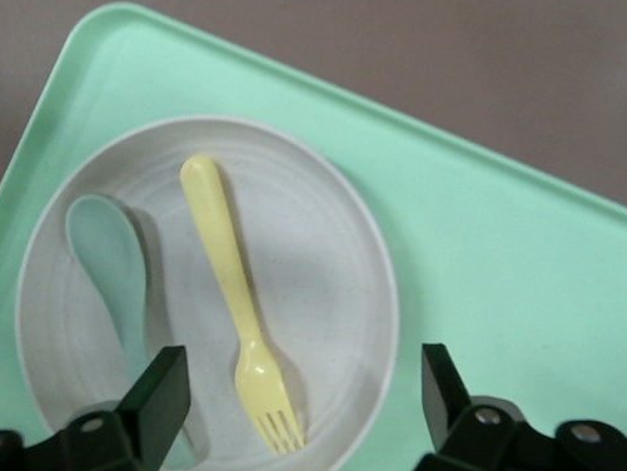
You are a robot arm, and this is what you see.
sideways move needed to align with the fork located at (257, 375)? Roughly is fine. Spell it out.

Twenty-nine millimetres to the left.

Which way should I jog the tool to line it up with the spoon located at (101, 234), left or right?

Left.

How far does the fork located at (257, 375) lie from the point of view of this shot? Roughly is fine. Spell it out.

Two hundred forty-two millimetres.

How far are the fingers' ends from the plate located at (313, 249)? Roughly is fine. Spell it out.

Ninety-four millimetres.

